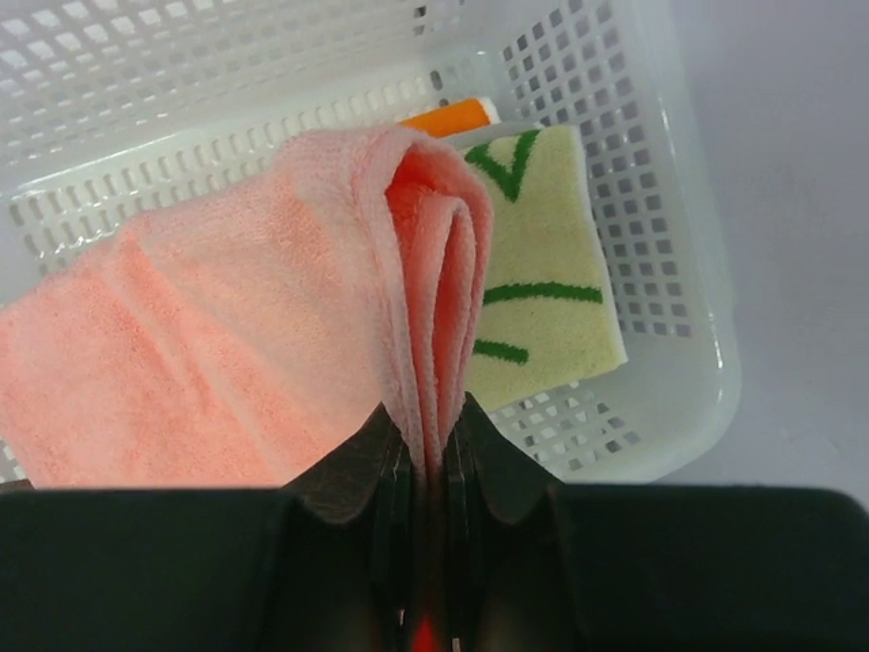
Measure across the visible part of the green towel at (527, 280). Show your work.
Real size ≈ 12.4 cm
Edges: (497, 140), (550, 387)
Apparent size = √((550 - 497)² + (387 - 140)²) = 253 px
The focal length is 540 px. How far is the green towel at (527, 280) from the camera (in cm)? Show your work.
Distance = focal length × real size / apparent size = 540 × 12.4 / 253 = 26.5 cm
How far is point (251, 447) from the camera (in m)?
0.184
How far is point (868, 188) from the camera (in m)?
0.158
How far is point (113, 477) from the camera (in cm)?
19.2
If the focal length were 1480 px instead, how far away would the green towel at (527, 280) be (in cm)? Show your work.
Distance = focal length × real size / apparent size = 1480 × 12.4 / 253 = 72.5 cm
